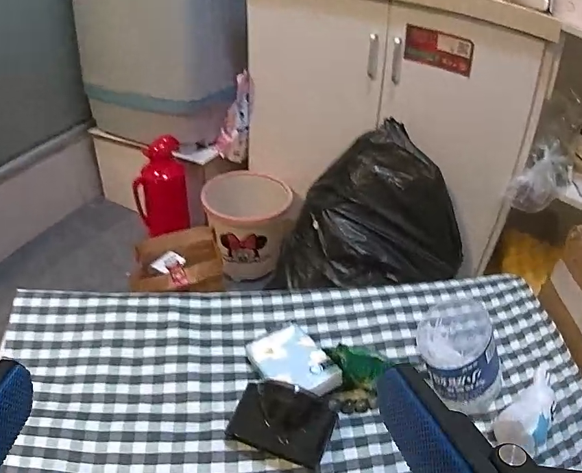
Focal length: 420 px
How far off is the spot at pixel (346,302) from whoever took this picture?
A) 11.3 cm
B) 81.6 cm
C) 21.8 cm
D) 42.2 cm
D
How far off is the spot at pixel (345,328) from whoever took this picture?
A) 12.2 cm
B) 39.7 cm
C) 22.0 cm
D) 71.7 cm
B
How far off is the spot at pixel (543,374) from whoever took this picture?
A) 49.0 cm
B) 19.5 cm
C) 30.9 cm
C
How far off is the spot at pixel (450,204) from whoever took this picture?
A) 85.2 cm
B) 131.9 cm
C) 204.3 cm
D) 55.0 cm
A
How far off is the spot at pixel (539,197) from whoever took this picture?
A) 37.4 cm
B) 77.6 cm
B
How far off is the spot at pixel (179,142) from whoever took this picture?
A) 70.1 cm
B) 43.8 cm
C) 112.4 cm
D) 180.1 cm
C
